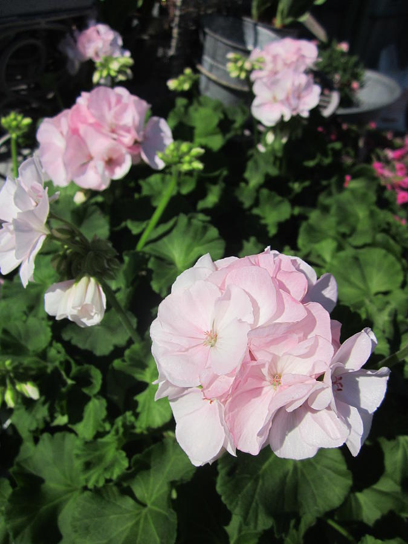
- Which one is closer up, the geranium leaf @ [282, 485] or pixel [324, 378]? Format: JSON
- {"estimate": "pixel [324, 378]"}
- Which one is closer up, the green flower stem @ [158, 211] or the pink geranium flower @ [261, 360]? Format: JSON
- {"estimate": "pink geranium flower"}
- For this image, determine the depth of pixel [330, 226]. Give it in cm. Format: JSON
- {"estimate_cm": 51.4}
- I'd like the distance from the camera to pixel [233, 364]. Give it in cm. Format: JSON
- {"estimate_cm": 26.1}
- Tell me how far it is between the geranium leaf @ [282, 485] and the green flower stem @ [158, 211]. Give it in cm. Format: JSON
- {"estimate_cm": 20.0}
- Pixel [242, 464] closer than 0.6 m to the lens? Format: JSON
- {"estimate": true}
